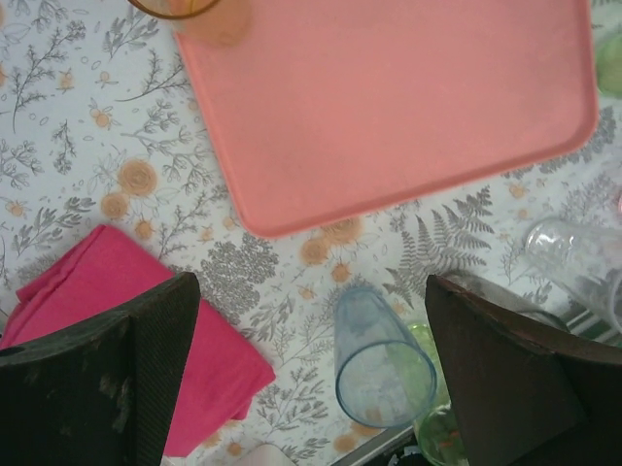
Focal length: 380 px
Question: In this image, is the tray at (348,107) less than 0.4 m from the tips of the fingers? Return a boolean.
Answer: true

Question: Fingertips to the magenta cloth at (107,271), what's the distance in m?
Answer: 0.319 m

